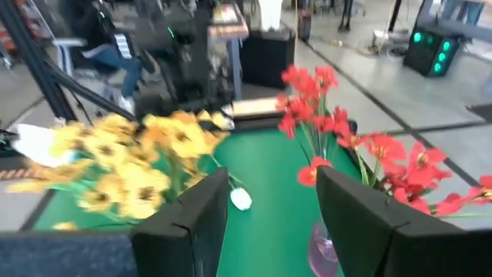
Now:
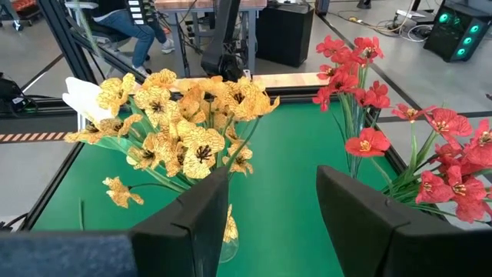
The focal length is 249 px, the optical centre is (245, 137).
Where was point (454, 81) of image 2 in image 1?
[434, 95]
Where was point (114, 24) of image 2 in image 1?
[102, 57]
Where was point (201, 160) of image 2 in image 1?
[146, 200]
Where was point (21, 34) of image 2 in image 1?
[12, 71]
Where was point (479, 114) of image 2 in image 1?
[460, 125]
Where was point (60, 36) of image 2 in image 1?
[40, 77]
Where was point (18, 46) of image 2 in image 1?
[8, 83]
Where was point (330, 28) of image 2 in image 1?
[313, 51]
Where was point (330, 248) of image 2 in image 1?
[309, 275]
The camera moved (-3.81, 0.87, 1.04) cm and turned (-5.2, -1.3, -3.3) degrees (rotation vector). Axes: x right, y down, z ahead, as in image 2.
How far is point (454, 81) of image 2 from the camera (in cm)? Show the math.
In image 1: (434, 95)
Lens distortion: small
Without the rotation = (434, 95) rotated by (5.2, 1.3, 3.3) degrees = (449, 82)
Disparity in x = 449 − 454 = -5 px, too small to triangulate
Depth ≈ 245.0 cm
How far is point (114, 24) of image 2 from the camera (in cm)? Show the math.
In image 1: (102, 57)
Lens distortion: small
Without the rotation = (102, 57) rotated by (5.2, 1.3, 3.3) degrees = (110, 24)
Disparity in x = 110 − 114 = -4 px, too small to triangulate
Depth ≈ 218.7 cm
